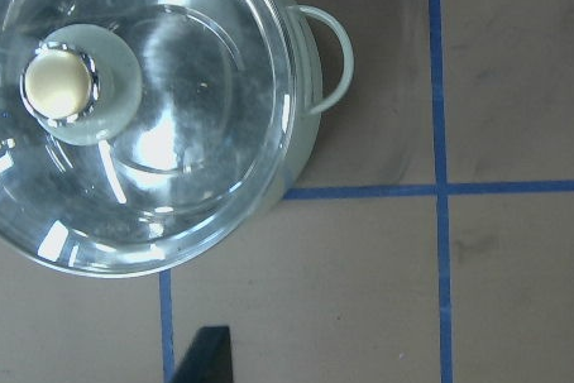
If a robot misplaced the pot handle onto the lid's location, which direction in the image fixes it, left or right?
Right
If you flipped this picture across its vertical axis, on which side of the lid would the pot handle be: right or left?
Left
